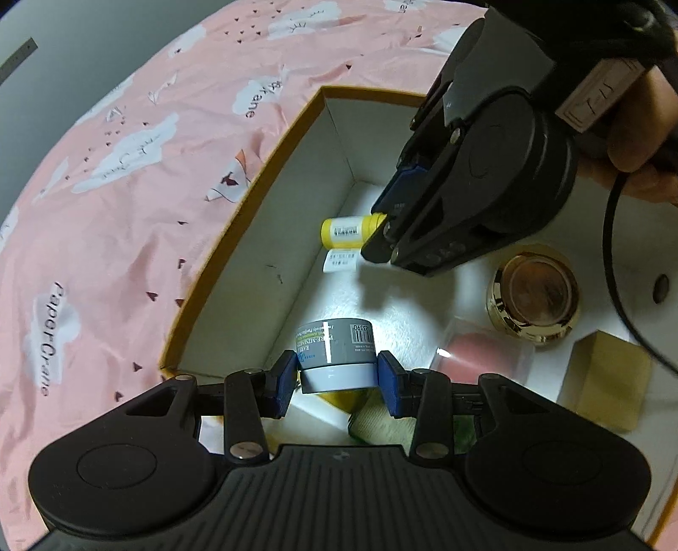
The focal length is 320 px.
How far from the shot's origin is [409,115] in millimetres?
188

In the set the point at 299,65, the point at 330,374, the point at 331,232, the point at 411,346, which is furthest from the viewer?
the point at 299,65

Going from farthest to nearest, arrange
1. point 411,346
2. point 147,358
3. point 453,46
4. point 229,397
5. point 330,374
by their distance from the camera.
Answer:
point 453,46 > point 147,358 > point 411,346 > point 330,374 > point 229,397

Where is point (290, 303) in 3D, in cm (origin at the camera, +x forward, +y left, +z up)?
(25.0, 4.0, -1.7)

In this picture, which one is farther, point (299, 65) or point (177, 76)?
point (177, 76)

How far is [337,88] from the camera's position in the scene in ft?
0.620

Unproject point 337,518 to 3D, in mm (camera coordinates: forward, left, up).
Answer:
(41, 1, -38)

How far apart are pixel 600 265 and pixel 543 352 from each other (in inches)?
3.86

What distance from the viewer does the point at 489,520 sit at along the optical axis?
0.038m

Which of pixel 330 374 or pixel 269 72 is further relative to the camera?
pixel 269 72

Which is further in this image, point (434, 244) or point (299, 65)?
point (299, 65)

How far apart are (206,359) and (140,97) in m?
0.800

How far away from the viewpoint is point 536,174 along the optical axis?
6.2 cm

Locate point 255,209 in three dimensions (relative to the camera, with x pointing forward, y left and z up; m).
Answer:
(0.178, 0.050, 0.043)

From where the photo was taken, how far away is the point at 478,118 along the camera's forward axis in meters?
0.085

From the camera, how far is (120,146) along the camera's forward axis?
1.509ft

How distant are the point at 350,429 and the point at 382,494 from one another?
0.506 ft

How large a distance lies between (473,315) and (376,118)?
6.36 inches

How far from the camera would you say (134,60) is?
3.460 feet

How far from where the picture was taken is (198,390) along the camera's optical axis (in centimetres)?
9.3

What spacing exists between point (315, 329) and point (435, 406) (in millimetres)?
71

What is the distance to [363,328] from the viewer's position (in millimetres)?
142

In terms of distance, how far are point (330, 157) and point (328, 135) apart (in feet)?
0.062
